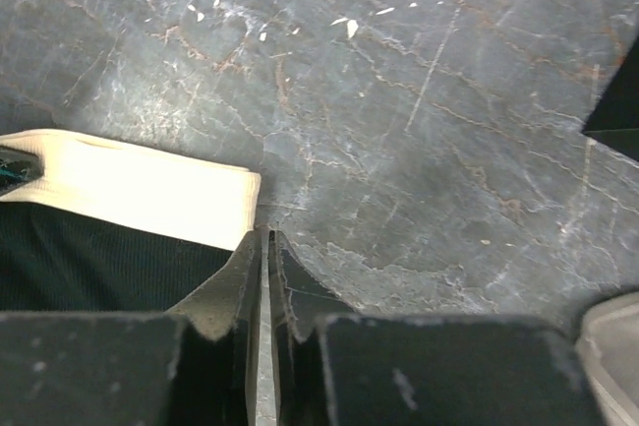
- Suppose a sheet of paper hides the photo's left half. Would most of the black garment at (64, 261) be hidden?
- Yes
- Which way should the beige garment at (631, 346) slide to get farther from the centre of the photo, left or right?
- Right
